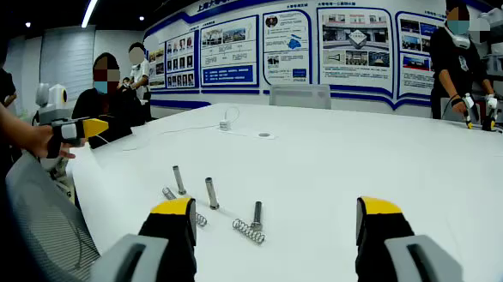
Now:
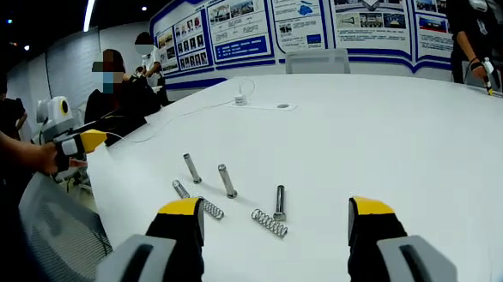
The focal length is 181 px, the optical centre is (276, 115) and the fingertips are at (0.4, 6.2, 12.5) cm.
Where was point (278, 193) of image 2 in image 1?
[256, 208]
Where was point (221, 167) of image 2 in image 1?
[208, 180]
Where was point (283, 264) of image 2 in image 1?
[261, 267]
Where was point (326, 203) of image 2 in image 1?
[303, 217]
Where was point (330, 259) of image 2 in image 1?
[309, 267]
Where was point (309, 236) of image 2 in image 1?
[284, 244]
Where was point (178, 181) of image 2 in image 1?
[168, 188]
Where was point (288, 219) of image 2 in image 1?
[266, 230]
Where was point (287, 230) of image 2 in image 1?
[264, 238]
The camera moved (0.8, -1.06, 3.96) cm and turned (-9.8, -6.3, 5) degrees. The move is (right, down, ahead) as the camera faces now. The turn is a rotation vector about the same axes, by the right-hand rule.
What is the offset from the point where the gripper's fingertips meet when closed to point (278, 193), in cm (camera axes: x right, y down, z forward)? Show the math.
In image 1: (256, 208)
Lens distortion: too large to triangulate
Depth by eye ≈ 23.3 cm
Right of the camera ≈ 0.2 cm
Down from the camera ≈ 10.8 cm
Offset = (right, down, depth) - fingertips = (0.2, 10.8, 23.3) - (0.4, 6.2, 12.5) = (-0.2, 4.6, 10.8) cm
Would closing now pinch that exact spot? no
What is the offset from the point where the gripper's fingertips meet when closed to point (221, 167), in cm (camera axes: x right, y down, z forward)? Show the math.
In image 1: (208, 180)
Lens distortion: too large to triangulate
Depth by eye ≈ 23.6 cm
Right of the camera ≈ -7.6 cm
Down from the camera ≈ 7.2 cm
Offset = (right, down, depth) - fingertips = (-7.6, 7.2, 23.6) - (0.4, 6.2, 12.5) = (-8.0, 1.0, 11.1) cm
Would closing now pinch that exact spot? no
